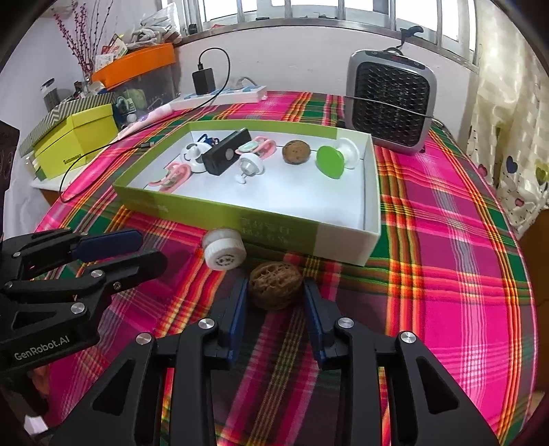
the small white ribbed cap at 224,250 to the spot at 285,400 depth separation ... 0.04m.
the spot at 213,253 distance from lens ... 0.12m.
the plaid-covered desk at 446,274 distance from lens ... 0.12m.
